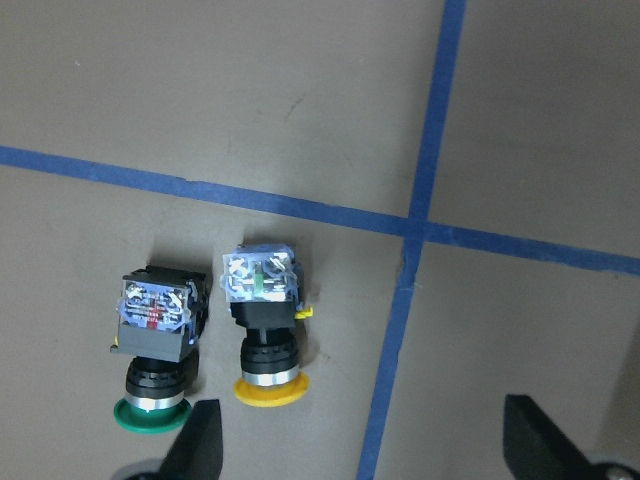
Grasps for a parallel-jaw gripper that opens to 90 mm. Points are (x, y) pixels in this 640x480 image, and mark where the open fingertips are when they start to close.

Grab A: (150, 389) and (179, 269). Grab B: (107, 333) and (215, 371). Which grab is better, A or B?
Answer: B

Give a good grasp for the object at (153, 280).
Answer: [[108, 330], [218, 350]]

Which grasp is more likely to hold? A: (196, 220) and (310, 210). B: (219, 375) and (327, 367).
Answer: B

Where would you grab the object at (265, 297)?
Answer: [[231, 333], [319, 346]]

